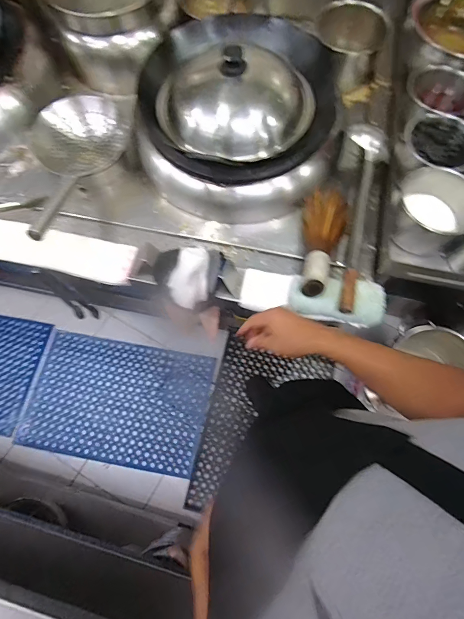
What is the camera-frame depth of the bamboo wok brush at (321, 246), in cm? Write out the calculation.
Opposite edges: (320, 189), (320, 294)
Real size across the view ≈ 23.3 cm
Apparent size = 294 − 189 = 105 px
Focal length ≈ 330 px
Depth = focal length × real size ÷ apparent size = 330 × 23.3 ÷ 105 = 73.2 cm
